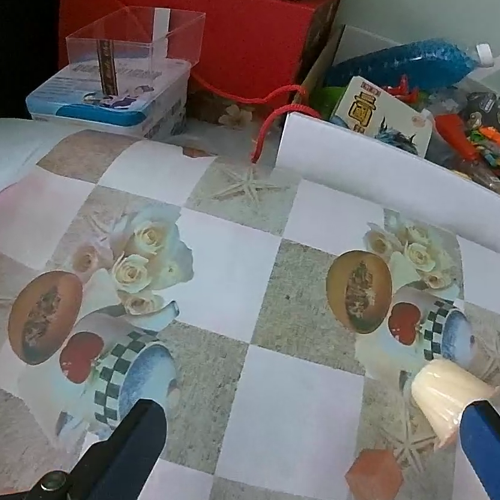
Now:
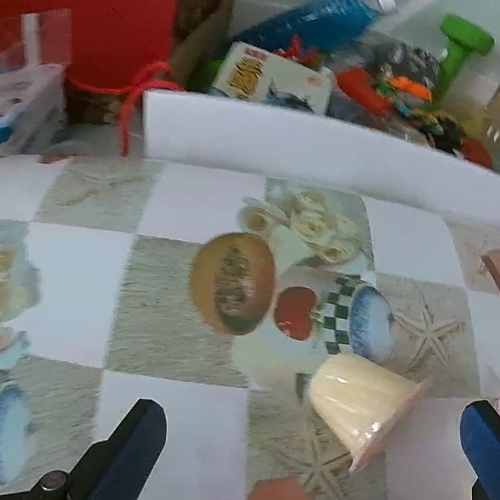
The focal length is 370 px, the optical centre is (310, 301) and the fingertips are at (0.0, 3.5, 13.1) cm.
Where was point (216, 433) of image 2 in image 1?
[336, 407]
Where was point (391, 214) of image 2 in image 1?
[478, 254]
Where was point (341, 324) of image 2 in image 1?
[436, 338]
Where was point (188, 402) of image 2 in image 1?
[316, 380]
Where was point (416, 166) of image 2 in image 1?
out of view
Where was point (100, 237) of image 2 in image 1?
[250, 233]
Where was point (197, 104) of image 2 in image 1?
[331, 132]
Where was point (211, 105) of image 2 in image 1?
[342, 136]
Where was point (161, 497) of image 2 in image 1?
[287, 453]
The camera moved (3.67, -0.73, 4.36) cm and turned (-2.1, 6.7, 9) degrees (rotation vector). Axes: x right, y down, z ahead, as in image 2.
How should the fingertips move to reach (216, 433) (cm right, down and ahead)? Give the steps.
Match in image 1: (336, 407)
Lens distortion: too large to triangulate
Estimated depth ≈ 13.5 cm
Right of the camera ≈ -3.7 cm
Down from the camera ≈ 5.2 cm
Offset = (right, down, depth) − fingertips = (-3.7, 5.2, 13.5) − (0.0, 3.5, 13.1) = (-3.7, 1.7, 0.4) cm
Is that point where the fingertips would close? maybe
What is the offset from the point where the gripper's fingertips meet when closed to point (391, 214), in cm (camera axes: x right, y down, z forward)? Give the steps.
Match in image 1: (478, 254)
Lens distortion: too large to triangulate
Estimated depth ≈ 22.4 cm
Right of the camera ≈ 5.1 cm
Down from the camera ≈ -5.5 cm
Offset = (right, down, depth) − fingertips = (5.1, -5.5, 22.4) − (0.0, 3.5, 13.1) = (5.1, -9.0, 9.3) cm
Is that point where the fingertips would close? no
